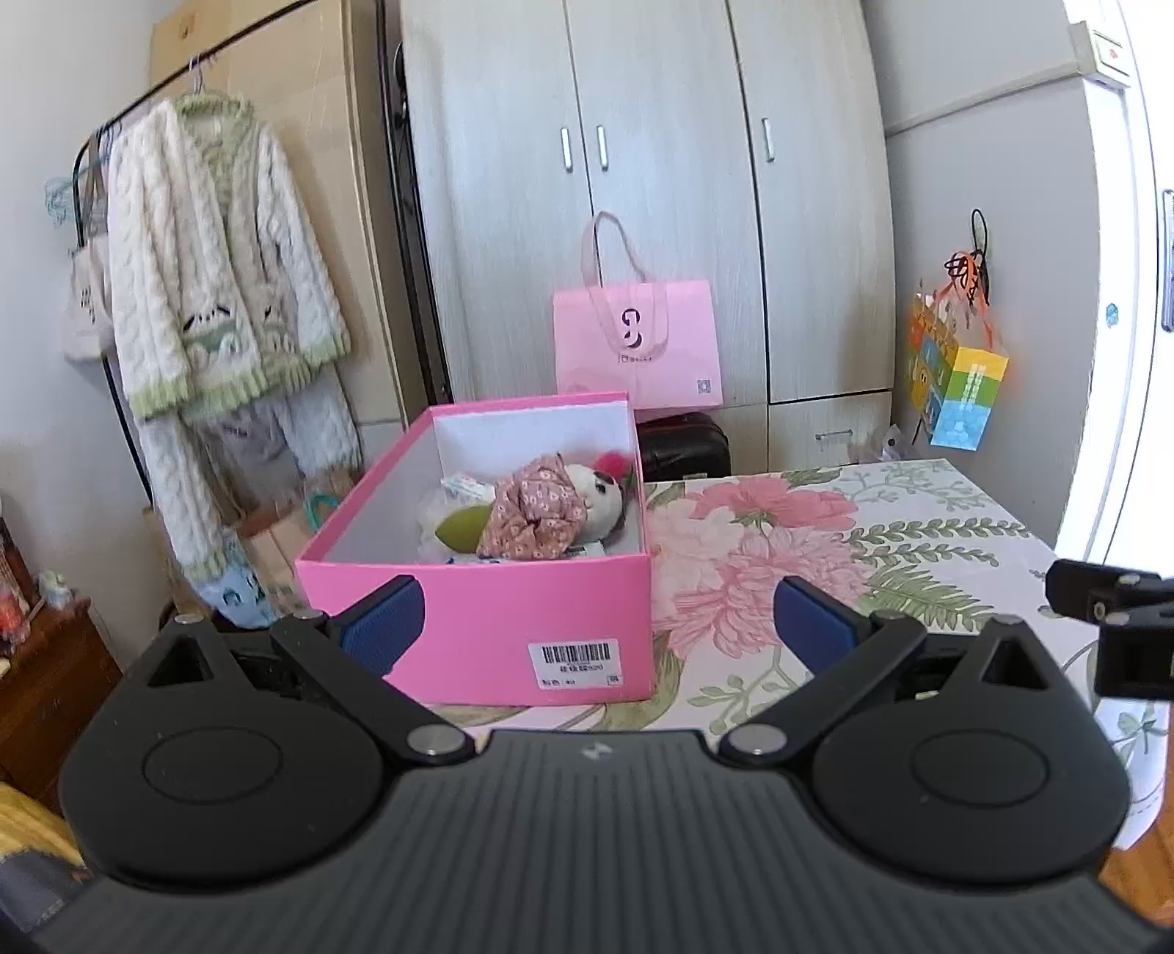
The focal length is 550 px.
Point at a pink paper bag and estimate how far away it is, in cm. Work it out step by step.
Pixel: (646, 339)
Edges: (553, 321), (713, 308)
Span in pixels = sqrt((713 - 553)^2 + (321 - 308)^2) = 161 px
True span: about 31.1 cm
Depth = focal length * true span / span in pixels = 550 * 31.1 / 161 = 106.2 cm
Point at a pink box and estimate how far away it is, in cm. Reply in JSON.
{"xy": [491, 617], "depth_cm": 28.0}
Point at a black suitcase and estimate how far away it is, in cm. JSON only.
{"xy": [679, 448], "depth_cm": 101.0}
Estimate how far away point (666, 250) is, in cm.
107.6
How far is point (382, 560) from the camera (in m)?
0.39
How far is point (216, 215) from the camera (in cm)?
78.3
